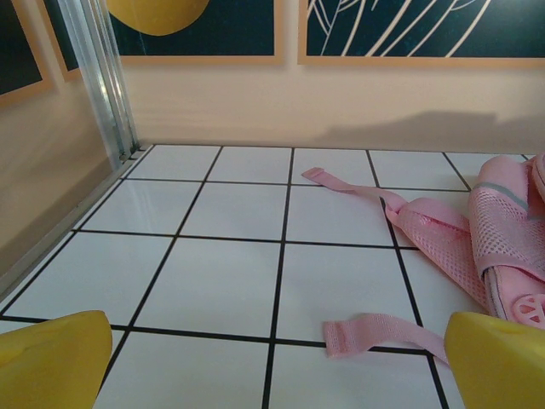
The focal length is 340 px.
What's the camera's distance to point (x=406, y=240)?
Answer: 30.2 cm
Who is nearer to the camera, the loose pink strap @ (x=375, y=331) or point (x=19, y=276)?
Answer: The loose pink strap @ (x=375, y=331)
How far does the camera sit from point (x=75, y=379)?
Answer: 7.9 cm
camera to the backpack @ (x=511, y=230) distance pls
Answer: 25.0 cm
